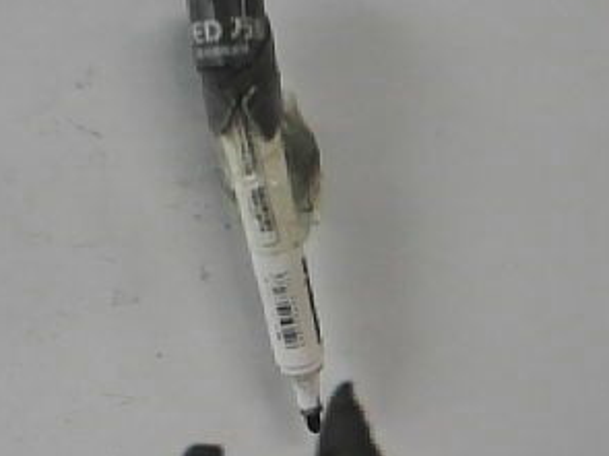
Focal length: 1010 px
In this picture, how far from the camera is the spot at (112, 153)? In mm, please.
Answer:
290
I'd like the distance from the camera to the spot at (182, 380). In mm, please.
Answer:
311
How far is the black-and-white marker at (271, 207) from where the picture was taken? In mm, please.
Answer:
271
